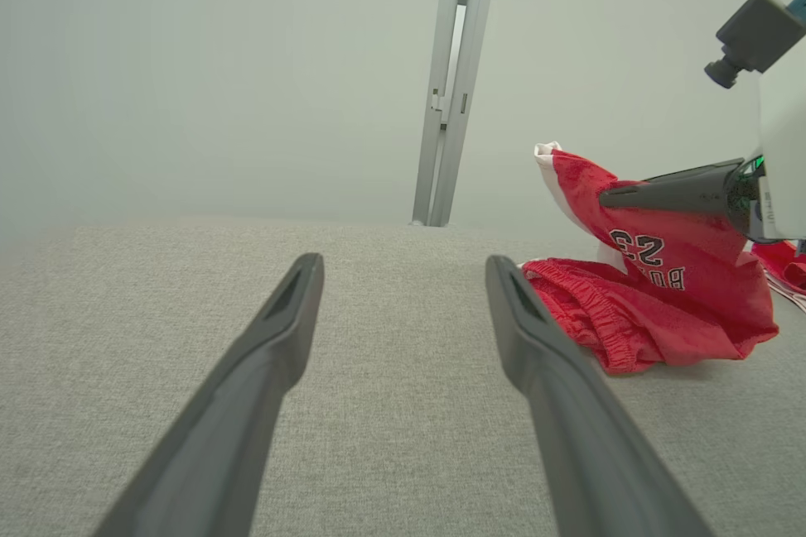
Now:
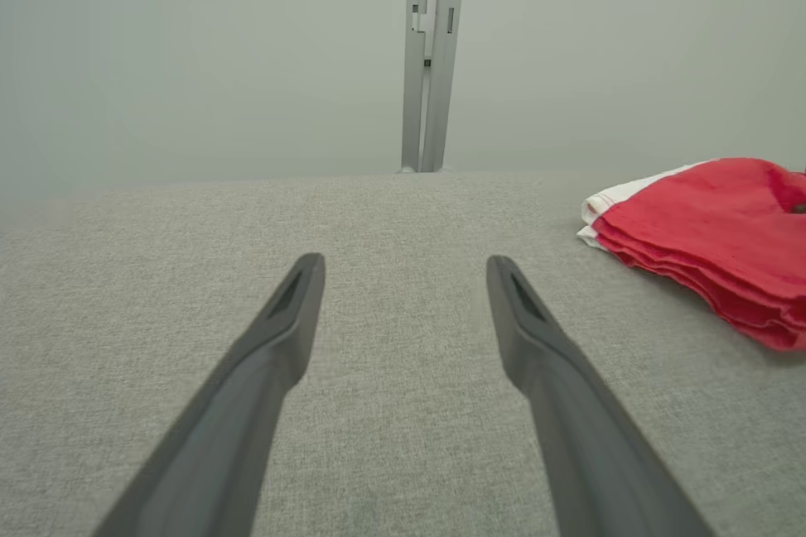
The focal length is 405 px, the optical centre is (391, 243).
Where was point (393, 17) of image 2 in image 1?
[417, 94]
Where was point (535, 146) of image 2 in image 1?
[532, 211]
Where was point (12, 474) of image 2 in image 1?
[125, 404]
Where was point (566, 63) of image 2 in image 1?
[560, 144]
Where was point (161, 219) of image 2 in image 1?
[222, 244]
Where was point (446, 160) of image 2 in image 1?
[451, 218]
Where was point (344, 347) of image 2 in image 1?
[360, 345]
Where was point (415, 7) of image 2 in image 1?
[435, 91]
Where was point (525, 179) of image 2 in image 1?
[513, 238]
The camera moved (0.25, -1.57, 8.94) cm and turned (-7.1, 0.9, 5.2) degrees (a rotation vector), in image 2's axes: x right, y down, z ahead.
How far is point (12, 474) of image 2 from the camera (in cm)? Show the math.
Match in image 1: (125, 404)
Lens distortion: too large to triangulate
Depth ≈ 16.2 cm
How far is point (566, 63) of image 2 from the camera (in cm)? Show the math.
Match in image 1: (560, 144)
Lens distortion: small
With the camera's turn undone = (560, 144) rotated by (7.1, -0.9, -5.2) degrees = (547, 74)
Shift in x = 547 − 566 = -19 px
Pixels from centre = 547 − 391 = 156 px
Depth = (focal length × move right − pixels from centre × move ahead) ÷ shift = (405 × 0.25 − 156 × 8.94) ÷ (-19) = (101.25 − 1394.64) ÷ (-19) = -1293.39 ÷ (-19) = 68.1 cm
